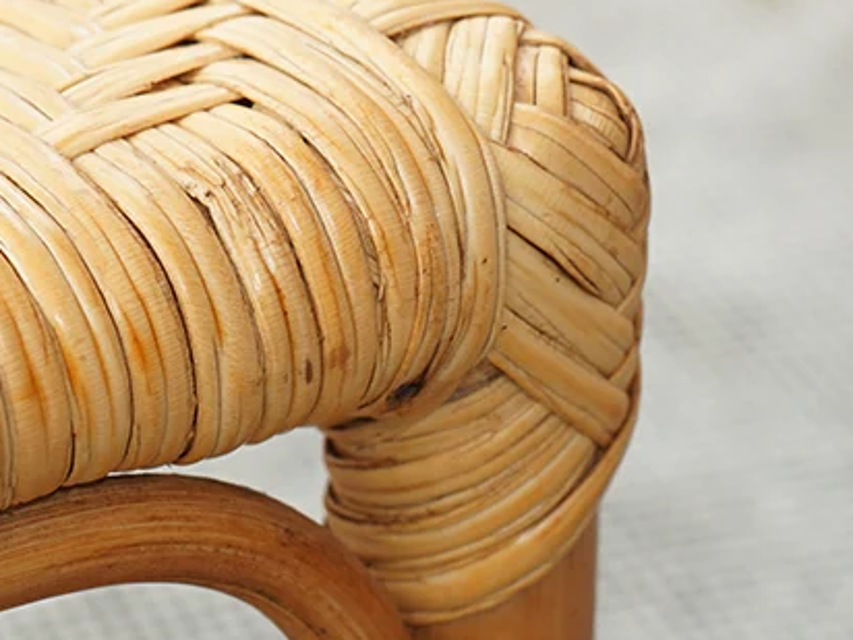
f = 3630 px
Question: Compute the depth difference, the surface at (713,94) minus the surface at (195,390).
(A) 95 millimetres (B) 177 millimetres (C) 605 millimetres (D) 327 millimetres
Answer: (C) 605 millimetres

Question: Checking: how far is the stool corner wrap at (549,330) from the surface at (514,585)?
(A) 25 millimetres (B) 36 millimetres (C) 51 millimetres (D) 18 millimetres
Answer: (B) 36 millimetres

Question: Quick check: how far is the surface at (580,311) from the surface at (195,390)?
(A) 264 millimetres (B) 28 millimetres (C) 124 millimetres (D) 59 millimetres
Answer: (D) 59 millimetres

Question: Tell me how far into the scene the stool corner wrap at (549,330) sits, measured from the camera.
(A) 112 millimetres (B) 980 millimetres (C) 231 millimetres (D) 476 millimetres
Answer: (D) 476 millimetres

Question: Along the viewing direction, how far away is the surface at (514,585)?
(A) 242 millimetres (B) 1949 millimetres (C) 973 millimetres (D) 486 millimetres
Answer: (D) 486 millimetres

